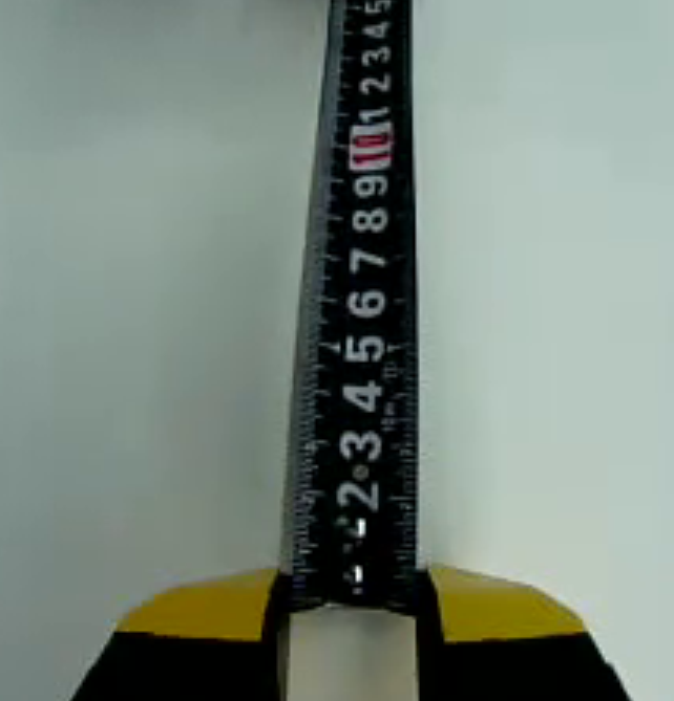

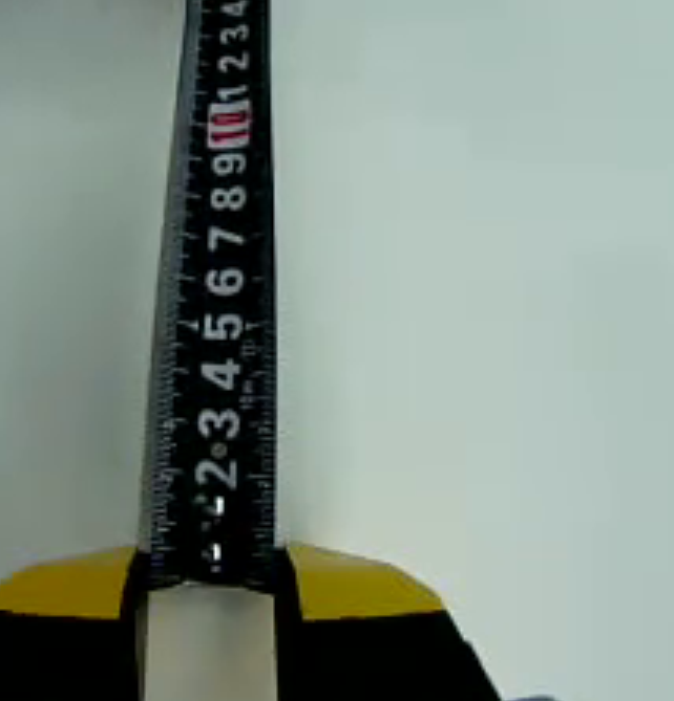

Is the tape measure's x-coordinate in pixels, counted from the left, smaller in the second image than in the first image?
yes
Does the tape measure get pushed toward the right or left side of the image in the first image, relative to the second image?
right
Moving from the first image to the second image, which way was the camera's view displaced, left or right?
right
